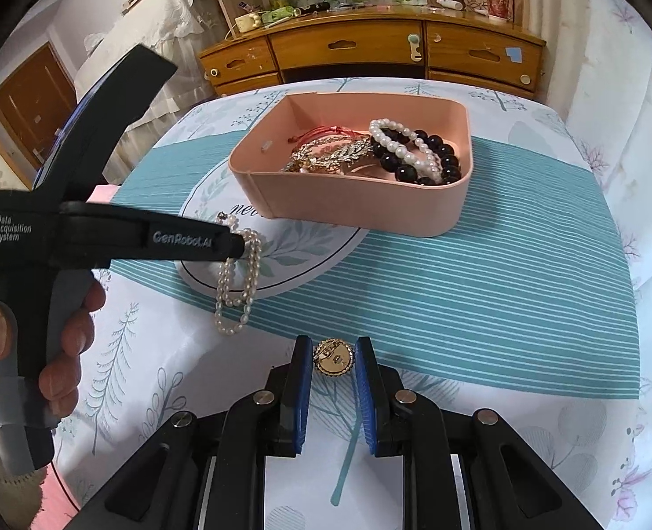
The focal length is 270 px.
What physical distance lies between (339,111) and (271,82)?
821 mm

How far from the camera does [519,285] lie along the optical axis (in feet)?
0.466

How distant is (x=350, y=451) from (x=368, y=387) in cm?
6.6

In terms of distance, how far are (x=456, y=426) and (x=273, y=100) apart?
438 mm

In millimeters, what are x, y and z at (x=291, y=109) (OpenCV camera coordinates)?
(-37, -167, 253)

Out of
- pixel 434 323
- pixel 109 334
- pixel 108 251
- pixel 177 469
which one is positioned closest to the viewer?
pixel 177 469

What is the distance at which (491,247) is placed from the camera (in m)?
0.160

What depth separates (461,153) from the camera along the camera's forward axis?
0.194 metres

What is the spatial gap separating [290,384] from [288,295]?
0.307ft

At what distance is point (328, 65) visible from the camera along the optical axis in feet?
2.336

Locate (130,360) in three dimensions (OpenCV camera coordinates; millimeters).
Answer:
(-168, 78, 175)

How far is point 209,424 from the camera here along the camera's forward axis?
0.067 metres

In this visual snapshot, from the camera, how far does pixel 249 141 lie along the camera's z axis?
0.209 meters

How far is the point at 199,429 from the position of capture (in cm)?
6.4

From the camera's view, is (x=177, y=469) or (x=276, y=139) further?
(x=276, y=139)

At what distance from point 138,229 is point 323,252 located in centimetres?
12.4

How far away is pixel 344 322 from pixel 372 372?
0.221ft

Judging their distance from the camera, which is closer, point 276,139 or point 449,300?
point 449,300

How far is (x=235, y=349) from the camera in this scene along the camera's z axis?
0.162 metres

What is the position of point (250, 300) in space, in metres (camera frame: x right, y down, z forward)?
(-0.052, 0.024, 0.178)

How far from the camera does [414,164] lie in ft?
0.530

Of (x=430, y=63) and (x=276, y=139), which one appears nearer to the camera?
(x=276, y=139)

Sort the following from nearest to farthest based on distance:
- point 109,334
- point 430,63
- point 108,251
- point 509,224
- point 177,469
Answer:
point 177,469 → point 108,251 → point 509,224 → point 109,334 → point 430,63
